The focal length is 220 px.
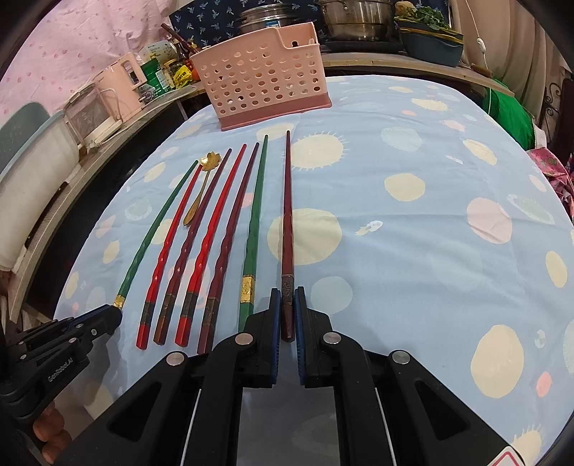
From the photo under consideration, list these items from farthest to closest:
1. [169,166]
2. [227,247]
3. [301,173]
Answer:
[169,166] → [301,173] → [227,247]

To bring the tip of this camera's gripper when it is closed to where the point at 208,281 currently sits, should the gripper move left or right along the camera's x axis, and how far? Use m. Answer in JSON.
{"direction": "left", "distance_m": 0.060}

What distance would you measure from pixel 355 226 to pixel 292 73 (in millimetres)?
252

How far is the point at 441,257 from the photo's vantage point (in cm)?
11.9

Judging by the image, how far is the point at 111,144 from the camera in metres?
0.348

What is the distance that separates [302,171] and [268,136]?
0.103 metres

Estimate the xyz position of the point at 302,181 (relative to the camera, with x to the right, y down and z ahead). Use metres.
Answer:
(0.012, -0.053, 0.194)

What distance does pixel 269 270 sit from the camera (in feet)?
0.485

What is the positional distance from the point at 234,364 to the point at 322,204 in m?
0.136

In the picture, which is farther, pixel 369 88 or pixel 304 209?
pixel 369 88

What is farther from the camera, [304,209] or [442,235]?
[304,209]

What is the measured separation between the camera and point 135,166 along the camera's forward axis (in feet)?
1.789

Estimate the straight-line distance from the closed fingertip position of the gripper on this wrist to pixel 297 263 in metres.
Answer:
0.027

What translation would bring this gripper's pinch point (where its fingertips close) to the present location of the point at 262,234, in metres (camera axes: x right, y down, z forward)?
(-0.021, -0.041, 0.039)

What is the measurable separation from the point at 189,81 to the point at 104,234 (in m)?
0.873

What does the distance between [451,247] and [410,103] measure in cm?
27.8

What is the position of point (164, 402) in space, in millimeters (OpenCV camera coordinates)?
(-34, 45, 42)

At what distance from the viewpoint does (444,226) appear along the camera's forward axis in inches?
5.16

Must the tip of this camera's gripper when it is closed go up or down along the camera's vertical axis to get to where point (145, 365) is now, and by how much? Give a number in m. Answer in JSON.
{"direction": "down", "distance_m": 0.056}

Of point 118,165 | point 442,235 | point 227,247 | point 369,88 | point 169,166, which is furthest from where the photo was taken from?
point 118,165

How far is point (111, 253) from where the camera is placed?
8.23 inches

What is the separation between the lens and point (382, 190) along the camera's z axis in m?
0.165

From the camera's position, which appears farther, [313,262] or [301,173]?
[301,173]

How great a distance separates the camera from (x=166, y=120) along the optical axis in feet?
1.933

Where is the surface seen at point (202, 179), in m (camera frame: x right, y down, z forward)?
(-0.103, -0.073, 0.244)

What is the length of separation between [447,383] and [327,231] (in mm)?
128

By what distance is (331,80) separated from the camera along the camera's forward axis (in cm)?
40.1
